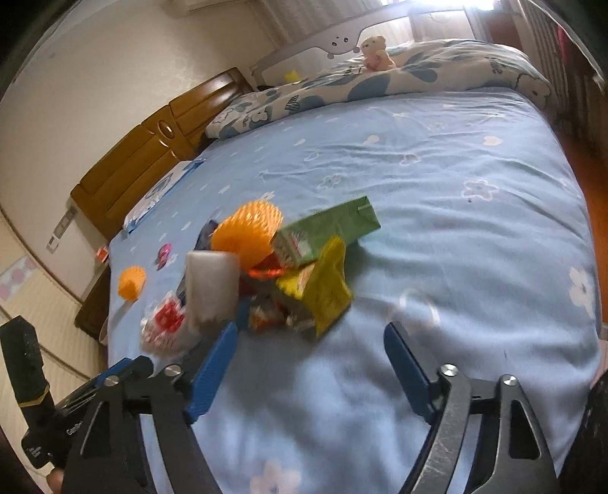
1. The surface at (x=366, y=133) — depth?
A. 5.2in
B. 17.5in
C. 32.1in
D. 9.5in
B
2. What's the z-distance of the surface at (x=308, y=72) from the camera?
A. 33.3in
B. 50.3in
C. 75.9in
B
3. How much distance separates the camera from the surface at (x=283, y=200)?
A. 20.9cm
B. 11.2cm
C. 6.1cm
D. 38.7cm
D
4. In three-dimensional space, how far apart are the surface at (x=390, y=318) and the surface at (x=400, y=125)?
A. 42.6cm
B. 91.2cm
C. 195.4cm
A
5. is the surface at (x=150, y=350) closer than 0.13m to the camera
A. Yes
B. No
B
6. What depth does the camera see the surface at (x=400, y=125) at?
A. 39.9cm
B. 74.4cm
A
